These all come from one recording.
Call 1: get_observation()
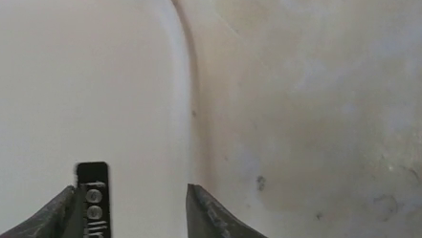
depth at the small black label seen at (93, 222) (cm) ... 15
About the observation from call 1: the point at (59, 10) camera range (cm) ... 15
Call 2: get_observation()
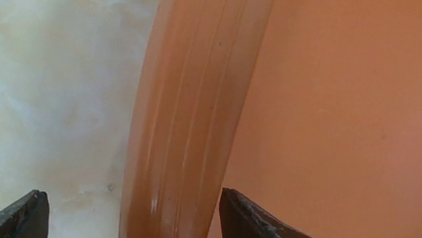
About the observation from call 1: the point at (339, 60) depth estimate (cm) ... 15
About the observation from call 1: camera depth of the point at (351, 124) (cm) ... 15
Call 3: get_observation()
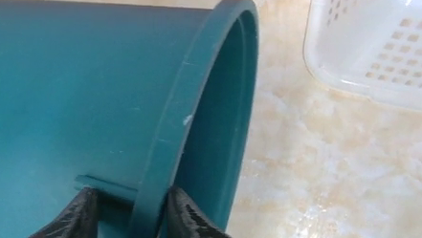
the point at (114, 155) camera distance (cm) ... 14
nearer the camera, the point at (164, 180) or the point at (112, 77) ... point at (164, 180)
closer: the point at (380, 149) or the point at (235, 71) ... point at (235, 71)
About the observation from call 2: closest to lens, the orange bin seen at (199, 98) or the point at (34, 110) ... orange bin seen at (199, 98)
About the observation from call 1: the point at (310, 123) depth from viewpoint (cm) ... 16
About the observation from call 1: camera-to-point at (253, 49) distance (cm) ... 17
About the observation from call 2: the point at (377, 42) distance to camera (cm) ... 25
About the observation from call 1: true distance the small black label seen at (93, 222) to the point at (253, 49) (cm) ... 9
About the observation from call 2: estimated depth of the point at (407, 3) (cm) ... 26
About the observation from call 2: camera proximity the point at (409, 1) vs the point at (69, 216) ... point at (69, 216)
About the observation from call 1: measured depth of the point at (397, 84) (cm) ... 14
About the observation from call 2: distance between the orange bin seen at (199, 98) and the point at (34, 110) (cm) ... 12
